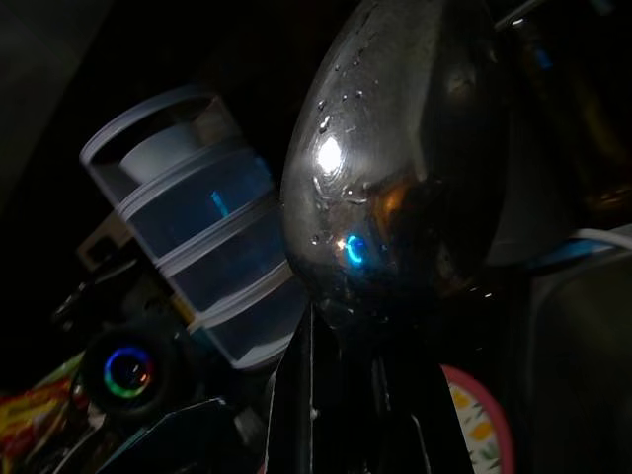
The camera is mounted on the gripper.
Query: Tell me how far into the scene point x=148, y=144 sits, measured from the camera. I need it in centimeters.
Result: 55.9 centimeters
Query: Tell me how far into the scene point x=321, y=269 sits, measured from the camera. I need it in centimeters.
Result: 7.0 centimeters
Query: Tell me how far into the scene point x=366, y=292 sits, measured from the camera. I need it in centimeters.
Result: 6.8 centimeters
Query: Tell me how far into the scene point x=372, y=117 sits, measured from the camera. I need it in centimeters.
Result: 6.5 centimeters
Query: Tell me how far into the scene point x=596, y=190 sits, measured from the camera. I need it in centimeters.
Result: 43.2 centimeters
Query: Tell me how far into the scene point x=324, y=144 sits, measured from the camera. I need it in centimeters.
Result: 6.9 centimeters
